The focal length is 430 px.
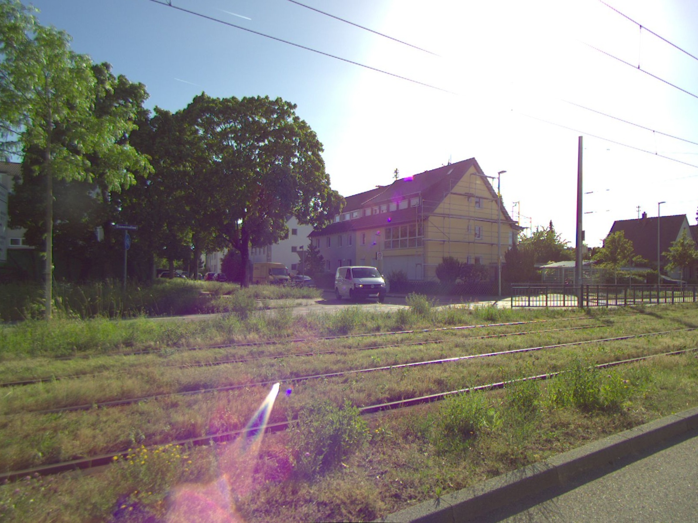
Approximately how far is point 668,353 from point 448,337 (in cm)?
361

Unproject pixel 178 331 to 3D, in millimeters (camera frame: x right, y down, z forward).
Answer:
(-3388, 1331, 8603)

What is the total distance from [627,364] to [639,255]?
56.9 metres

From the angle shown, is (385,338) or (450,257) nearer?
(385,338)

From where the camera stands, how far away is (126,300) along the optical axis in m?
15.4

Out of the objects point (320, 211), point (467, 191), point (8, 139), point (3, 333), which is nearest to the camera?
point (3, 333)

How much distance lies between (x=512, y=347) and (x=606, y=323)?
16.3 ft

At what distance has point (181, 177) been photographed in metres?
21.7

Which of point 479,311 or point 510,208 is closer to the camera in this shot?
point 479,311

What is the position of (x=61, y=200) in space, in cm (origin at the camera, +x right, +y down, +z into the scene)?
(-1259, -256, 1909)

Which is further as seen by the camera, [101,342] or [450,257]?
[450,257]

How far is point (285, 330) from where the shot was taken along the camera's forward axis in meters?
9.61

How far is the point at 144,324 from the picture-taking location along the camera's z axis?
29.2 ft

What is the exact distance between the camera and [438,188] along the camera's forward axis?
3867 cm

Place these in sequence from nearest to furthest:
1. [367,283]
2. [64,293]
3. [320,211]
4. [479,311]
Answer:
1. [479,311]
2. [64,293]
3. [367,283]
4. [320,211]

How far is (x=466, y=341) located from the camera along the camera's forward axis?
26.9ft

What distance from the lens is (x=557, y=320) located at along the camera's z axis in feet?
39.3

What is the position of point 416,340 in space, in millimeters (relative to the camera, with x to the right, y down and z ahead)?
(1379, 1529, 8662)

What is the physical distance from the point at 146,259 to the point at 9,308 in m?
9.24

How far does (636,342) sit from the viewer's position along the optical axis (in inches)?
323

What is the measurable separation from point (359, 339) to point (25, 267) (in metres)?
22.8

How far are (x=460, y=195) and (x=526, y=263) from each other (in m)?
8.23

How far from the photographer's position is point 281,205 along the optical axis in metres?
23.9
